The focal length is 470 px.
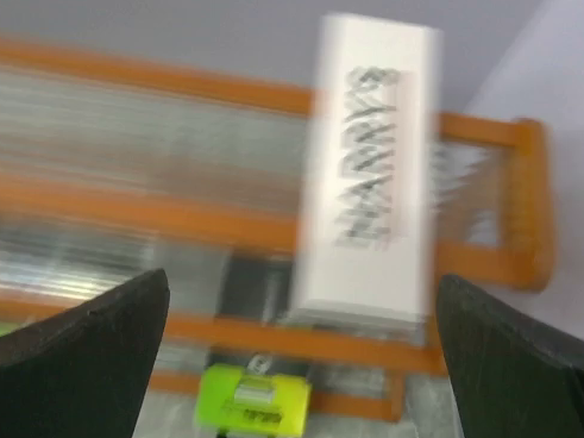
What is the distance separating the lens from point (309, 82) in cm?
56.9

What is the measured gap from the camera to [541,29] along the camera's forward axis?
447mm

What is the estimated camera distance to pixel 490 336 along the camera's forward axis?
3.91 inches

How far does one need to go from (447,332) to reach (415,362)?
0.248 metres

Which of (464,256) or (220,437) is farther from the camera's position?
(220,437)

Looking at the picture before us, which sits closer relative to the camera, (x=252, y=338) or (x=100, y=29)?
(x=252, y=338)

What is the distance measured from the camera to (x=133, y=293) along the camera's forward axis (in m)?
0.126

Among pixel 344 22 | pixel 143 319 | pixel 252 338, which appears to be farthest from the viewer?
pixel 252 338

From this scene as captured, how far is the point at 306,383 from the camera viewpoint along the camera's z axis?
0.430m

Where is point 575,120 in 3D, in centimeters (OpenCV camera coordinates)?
(24.3, -8.4, 38.9)

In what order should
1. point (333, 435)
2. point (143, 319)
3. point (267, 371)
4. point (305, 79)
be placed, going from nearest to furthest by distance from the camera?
point (143, 319) < point (267, 371) < point (333, 435) < point (305, 79)

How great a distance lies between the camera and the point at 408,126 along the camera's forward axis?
226mm

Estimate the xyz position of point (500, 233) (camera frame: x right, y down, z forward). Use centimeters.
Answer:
(12.4, 0.9, 27.2)

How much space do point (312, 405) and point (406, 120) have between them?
34.9 centimetres

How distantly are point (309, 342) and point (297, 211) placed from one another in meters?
0.149

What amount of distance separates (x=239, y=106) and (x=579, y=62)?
0.306 m

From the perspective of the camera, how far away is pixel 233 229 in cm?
24.0

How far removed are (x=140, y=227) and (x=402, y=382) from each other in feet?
1.141

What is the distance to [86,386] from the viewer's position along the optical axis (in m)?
0.101

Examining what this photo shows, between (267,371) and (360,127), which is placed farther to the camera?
(267,371)

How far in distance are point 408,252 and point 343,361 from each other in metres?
0.179

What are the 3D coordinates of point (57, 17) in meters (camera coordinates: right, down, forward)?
(-0.247, -0.213, 0.505)

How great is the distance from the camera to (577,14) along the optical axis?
393 millimetres
